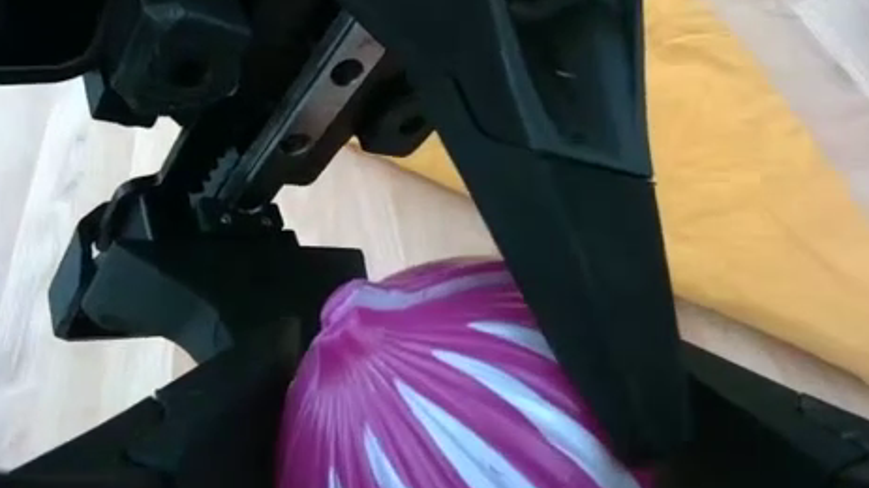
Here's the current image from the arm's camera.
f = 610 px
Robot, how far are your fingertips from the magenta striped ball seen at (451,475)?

Around 41 mm.

